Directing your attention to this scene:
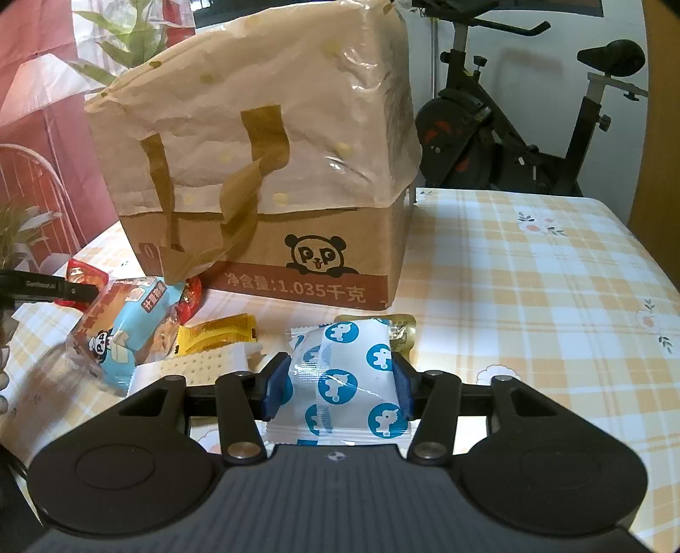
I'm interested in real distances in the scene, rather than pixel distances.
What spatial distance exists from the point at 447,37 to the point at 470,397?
1751mm

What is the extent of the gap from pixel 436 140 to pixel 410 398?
4.567ft

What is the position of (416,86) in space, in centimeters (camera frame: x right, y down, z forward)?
(39.5, -97.6, 133.7)

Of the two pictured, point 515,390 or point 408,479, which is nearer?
point 408,479

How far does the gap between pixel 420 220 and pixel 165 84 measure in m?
0.29

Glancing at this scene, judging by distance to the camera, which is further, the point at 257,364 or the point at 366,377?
the point at 257,364

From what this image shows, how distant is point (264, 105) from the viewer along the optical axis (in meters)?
0.17

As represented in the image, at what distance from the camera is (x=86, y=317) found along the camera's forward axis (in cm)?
22.2

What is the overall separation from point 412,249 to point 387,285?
3.74 inches

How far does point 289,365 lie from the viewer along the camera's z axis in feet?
0.40

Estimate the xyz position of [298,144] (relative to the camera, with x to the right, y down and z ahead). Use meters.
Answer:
(-0.023, -0.082, 0.177)

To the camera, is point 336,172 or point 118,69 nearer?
point 336,172

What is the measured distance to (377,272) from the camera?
0.22 meters

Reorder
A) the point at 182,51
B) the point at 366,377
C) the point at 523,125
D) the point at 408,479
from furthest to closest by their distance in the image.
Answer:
the point at 523,125
the point at 182,51
the point at 366,377
the point at 408,479

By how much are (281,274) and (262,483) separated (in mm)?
211

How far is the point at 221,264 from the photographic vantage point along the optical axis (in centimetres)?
26.8

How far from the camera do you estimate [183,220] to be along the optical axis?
0.795 ft

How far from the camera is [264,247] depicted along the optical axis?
239 mm

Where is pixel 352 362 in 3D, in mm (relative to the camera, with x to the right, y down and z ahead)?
(6, 31, 121)

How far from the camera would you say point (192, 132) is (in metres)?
0.19

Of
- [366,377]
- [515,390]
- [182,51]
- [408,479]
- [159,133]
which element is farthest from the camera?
[159,133]

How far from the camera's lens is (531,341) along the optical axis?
19.2 cm

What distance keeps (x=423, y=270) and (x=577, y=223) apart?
0.776 ft
